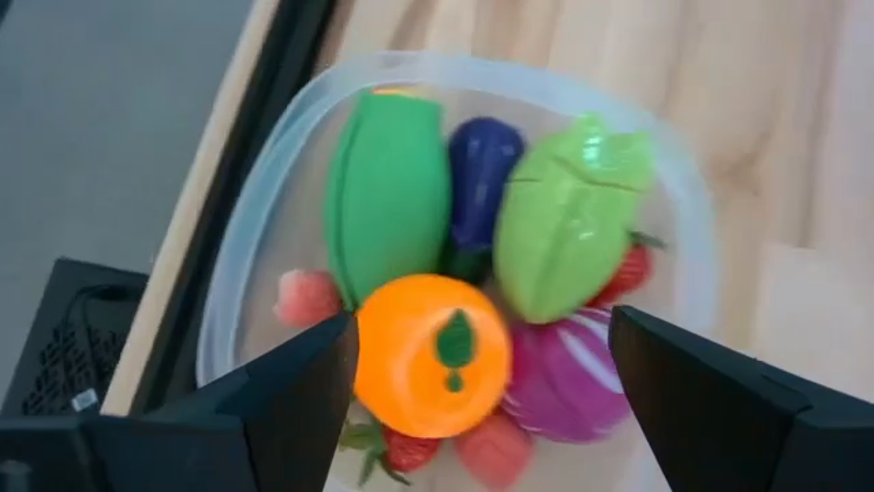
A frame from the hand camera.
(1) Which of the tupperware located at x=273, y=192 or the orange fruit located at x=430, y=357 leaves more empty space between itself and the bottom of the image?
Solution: The tupperware.
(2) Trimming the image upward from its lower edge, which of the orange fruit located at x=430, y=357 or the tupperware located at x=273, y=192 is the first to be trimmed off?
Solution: The orange fruit.
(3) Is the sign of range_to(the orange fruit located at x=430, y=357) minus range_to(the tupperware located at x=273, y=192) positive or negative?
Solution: Negative.
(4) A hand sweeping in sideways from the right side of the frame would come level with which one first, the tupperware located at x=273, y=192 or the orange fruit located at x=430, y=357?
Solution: The orange fruit.
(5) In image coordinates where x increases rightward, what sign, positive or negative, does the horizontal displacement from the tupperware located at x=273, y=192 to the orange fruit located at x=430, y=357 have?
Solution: Positive.
